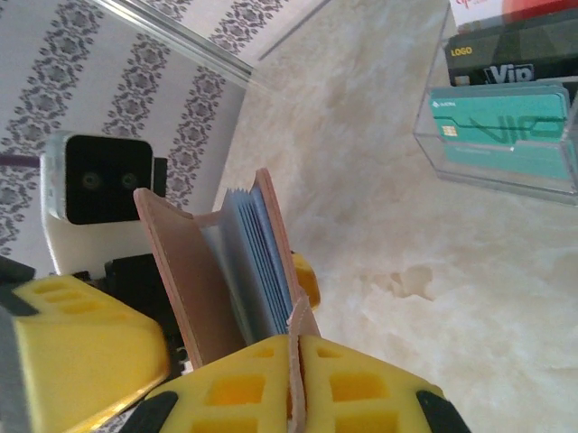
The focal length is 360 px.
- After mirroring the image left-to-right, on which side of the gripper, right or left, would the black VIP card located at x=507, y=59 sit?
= left
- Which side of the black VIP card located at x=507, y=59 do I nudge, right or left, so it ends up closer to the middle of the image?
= right
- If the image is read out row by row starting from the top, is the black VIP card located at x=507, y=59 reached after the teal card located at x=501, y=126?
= no
